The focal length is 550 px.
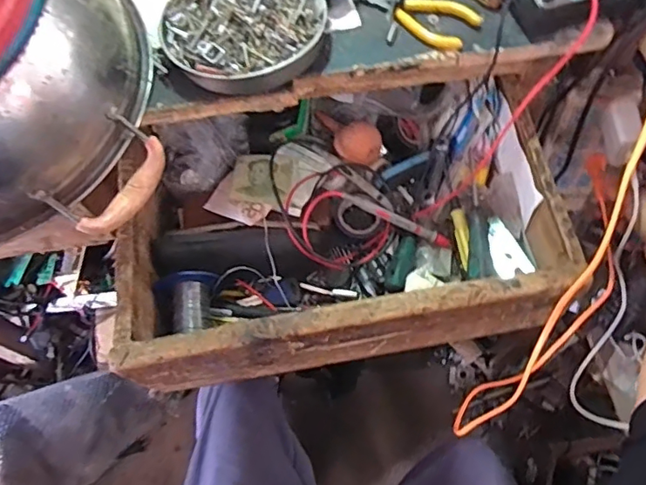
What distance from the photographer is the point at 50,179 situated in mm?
408

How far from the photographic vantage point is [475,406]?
1.06m

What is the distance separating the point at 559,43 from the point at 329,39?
19.5cm

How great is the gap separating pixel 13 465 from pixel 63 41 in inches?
34.09

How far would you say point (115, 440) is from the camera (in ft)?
3.61

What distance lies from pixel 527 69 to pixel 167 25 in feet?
1.08

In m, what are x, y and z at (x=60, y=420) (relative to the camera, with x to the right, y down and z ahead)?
(-0.480, 0.327, 1.042)

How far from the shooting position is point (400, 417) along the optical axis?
109.7 centimetres

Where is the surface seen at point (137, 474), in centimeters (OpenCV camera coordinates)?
(-35.7, 44.9, 109.1)

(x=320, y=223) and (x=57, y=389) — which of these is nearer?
(x=320, y=223)

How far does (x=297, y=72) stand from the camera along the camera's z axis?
0.45 metres

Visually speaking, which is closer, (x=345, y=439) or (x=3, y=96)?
(x=3, y=96)

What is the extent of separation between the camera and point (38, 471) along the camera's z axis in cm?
100.4

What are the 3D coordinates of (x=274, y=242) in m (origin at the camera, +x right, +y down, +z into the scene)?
(-0.046, -0.001, 0.533)

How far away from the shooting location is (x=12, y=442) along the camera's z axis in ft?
3.23

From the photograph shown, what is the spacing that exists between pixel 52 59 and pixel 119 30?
0.09m

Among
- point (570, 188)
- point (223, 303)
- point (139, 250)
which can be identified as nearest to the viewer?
point (139, 250)

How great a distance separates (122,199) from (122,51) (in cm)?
11.9

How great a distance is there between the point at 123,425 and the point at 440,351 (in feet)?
2.13

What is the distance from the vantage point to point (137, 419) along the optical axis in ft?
3.67

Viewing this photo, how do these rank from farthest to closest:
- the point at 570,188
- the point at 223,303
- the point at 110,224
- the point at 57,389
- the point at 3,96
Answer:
the point at 57,389
the point at 570,188
the point at 223,303
the point at 110,224
the point at 3,96

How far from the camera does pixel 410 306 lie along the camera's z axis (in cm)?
44.1

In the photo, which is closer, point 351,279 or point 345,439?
point 351,279
